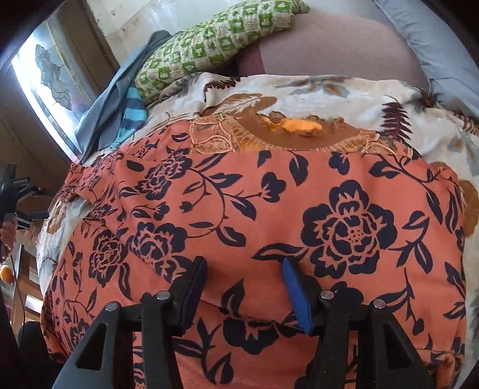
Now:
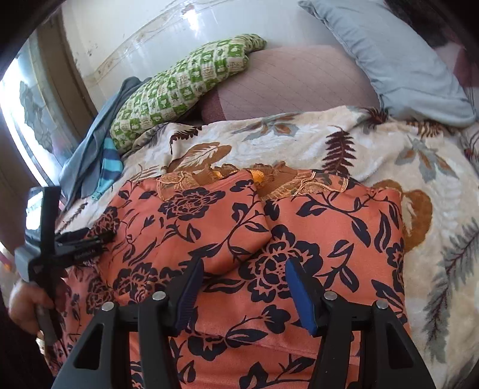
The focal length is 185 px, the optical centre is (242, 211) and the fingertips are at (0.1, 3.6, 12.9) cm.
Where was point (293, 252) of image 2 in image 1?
[366, 217]
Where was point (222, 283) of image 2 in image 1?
[278, 250]
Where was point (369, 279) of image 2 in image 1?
[442, 261]
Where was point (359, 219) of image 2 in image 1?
[432, 192]
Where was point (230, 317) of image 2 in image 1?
[287, 295]
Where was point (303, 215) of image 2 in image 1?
[375, 175]
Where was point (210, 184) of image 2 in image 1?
[258, 128]
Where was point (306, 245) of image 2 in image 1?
[379, 210]
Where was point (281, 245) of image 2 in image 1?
[354, 205]
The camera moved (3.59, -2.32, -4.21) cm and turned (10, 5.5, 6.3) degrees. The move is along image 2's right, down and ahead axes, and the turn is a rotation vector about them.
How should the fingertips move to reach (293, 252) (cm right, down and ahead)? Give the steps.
Same point in image 1: (366, 217)
Lens distortion: too large to triangulate
Estimated depth ≈ 16.5 cm
Right of the camera ≈ 4.7 cm
Down from the camera ≈ 3.9 cm
Offset = (right, down, depth) - fingertips = (4.7, 3.9, 16.5) - (0.1, 3.6, 12.9) = (4.6, 0.3, 3.6) cm
Between the fingers? no
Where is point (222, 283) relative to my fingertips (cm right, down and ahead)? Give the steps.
Same point in image 1: (278, 250)
Lens distortion: small
With the camera's turn undone = (278, 250) rotated by (-10, -5.5, -6.3) degrees = (267, 281)
Parallax in x = 267 - 222 = 45 px
Pixels from centre = 267 - 242 = 25 px
Depth = (focal length × move right - pixels from centre × move ahead) / parallax = (185 × 3.59 - 25 × (-4.21)) / 45 = (664.15 - (-105.25)) / 45 = 769.4 / 45 = 17.1 cm
Right of the camera ≈ -2.0 cm
Down from the camera ≈ 7.2 cm
Offset = (right, down, depth) - fingertips = (-2.0, 7.2, 17.1) - (0.1, 3.6, 12.9) = (-2.1, 3.6, 4.2) cm
Between the fingers? no
